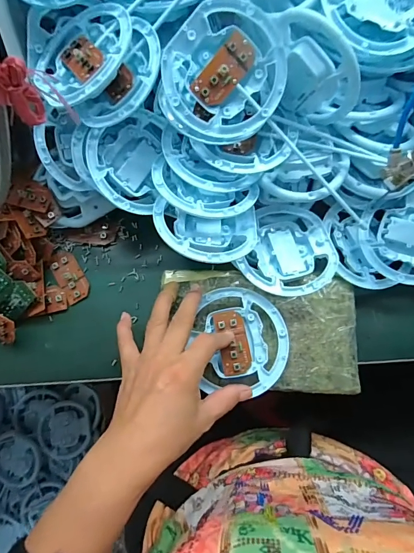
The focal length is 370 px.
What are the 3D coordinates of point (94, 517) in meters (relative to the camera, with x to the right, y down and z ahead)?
(-0.080, 0.172, 0.263)

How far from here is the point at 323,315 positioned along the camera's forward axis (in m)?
0.386

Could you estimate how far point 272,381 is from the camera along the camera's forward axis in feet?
1.158

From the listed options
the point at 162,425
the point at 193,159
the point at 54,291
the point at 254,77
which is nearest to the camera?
the point at 162,425

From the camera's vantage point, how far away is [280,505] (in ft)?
0.925

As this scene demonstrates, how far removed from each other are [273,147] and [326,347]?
20.8cm

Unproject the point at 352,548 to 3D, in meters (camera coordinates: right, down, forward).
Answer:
(0.082, 0.153, 0.212)

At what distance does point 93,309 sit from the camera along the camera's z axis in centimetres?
40.2

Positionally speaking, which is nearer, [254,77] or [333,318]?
[254,77]

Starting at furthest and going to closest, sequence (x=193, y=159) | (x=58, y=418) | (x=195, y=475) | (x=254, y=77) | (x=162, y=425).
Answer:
(x=58, y=418), (x=195, y=475), (x=193, y=159), (x=254, y=77), (x=162, y=425)

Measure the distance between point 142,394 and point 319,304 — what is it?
0.206 meters

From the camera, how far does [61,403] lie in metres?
0.753

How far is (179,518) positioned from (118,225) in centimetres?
31.3

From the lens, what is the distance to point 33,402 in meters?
0.732

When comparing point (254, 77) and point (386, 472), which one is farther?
point (386, 472)

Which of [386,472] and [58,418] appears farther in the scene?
[58,418]

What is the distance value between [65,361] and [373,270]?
0.345 meters

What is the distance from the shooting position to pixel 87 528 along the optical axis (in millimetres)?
261

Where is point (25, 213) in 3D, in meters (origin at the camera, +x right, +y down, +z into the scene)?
(-0.197, -0.068, 0.389)

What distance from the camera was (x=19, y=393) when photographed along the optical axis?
752mm

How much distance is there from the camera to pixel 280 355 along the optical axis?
14.13 inches

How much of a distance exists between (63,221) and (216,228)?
17.7 cm

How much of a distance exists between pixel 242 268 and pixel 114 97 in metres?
0.201
